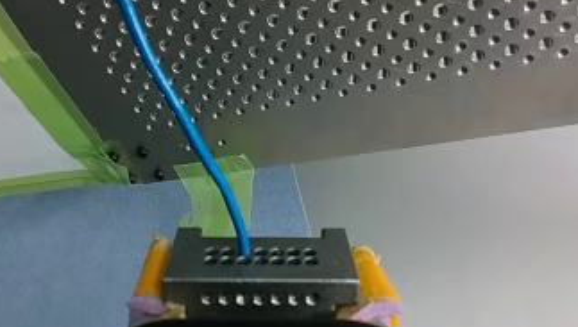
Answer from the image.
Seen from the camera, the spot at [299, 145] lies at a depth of 435 mm.
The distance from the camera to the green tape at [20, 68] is 394 mm.
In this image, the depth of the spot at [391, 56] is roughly 364 mm.
